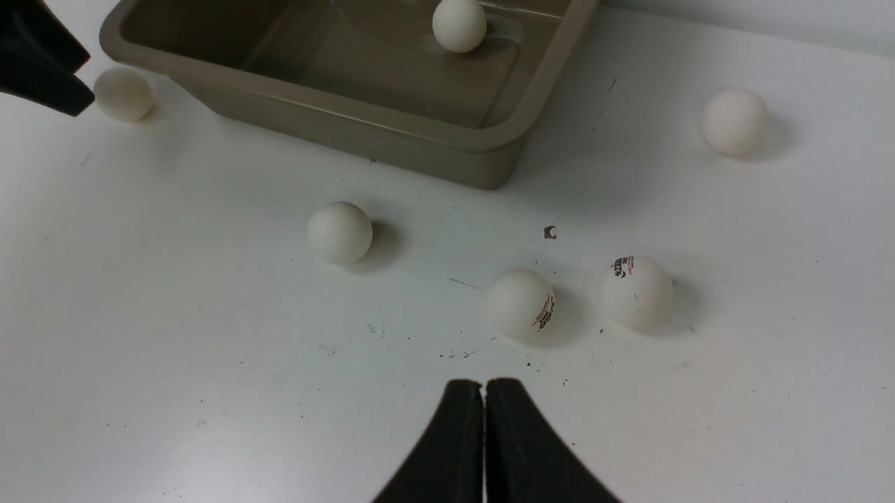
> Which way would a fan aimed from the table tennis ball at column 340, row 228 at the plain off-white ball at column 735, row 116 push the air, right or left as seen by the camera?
Right
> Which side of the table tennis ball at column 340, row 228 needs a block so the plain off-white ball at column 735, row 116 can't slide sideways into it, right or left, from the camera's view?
Right
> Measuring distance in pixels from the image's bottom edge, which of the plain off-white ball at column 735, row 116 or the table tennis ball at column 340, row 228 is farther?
The plain off-white ball
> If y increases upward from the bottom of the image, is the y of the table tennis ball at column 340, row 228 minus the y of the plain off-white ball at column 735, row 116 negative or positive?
Negative
